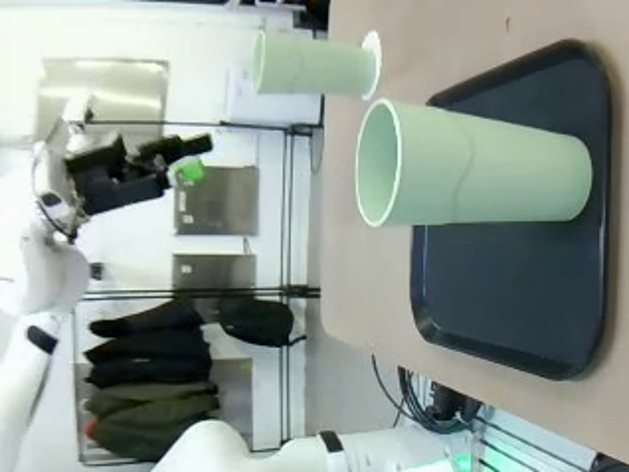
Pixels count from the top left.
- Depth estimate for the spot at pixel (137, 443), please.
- Its depth is about 401.7 centimetres.
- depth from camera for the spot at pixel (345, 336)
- That's 106.6 centimetres.
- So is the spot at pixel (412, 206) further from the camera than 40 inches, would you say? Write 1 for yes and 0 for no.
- 0
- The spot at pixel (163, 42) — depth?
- That's 439.9 centimetres.
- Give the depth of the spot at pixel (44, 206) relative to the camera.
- I'd say 80.5 centimetres.
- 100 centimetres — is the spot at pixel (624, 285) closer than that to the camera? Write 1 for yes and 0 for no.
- 1
